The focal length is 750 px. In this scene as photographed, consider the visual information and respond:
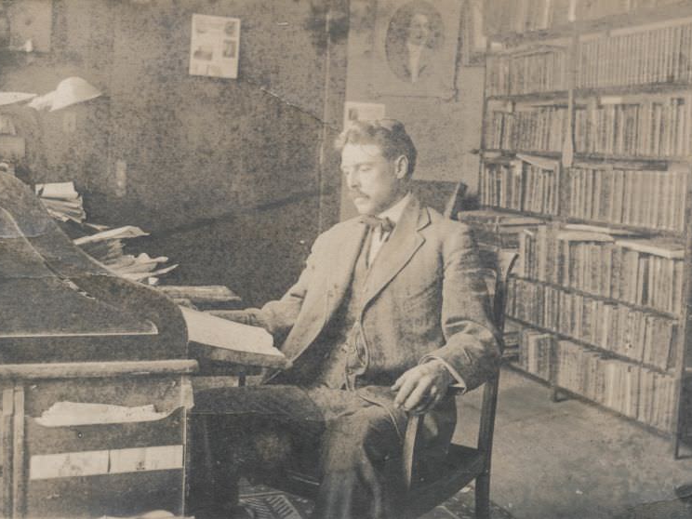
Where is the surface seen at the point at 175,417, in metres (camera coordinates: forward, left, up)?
(1.32, 0.30, -0.27)

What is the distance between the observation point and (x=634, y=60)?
9.53 feet

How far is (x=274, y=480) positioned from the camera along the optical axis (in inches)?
67.6

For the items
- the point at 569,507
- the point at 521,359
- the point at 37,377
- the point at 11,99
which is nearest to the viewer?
the point at 37,377

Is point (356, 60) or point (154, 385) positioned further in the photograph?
point (356, 60)

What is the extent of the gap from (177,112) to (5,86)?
1.17 feet

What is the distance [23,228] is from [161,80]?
0.49 metres

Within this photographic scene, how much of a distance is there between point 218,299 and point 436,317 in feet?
1.67

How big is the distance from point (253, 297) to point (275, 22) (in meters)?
0.64

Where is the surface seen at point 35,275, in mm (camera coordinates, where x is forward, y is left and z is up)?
(1322, 544, -29)

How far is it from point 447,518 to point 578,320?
1.48 m

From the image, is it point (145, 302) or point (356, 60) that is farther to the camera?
point (356, 60)

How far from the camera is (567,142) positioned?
127 inches

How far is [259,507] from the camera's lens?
6.87 feet

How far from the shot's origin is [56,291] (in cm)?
131

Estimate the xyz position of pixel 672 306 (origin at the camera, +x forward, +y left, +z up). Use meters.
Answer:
(2.89, -1.25, -0.18)

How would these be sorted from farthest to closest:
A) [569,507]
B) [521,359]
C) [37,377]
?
[521,359]
[569,507]
[37,377]

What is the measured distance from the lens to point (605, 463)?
2399 mm

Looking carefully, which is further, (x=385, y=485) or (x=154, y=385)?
(x=385, y=485)

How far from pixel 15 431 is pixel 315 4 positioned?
112 centimetres

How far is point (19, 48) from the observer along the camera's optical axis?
5.07ft

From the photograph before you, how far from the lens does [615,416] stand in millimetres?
3068

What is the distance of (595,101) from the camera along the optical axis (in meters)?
3.47
